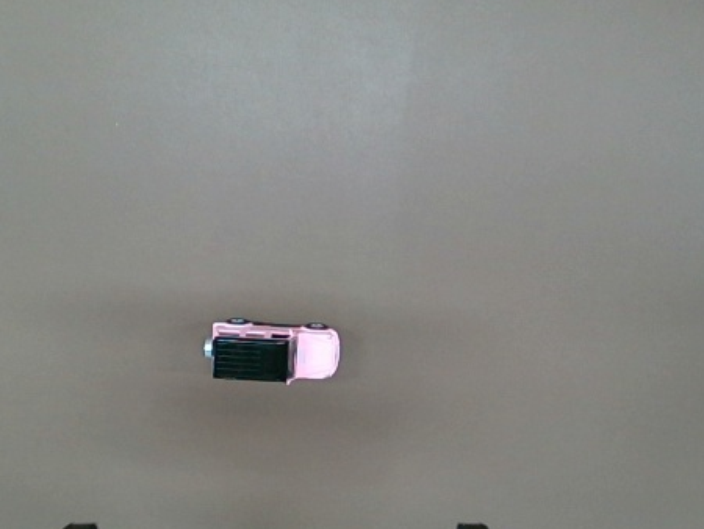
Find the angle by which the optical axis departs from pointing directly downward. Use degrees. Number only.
10

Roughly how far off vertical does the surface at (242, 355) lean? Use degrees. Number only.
90

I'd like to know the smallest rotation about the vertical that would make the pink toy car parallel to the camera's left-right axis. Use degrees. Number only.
6

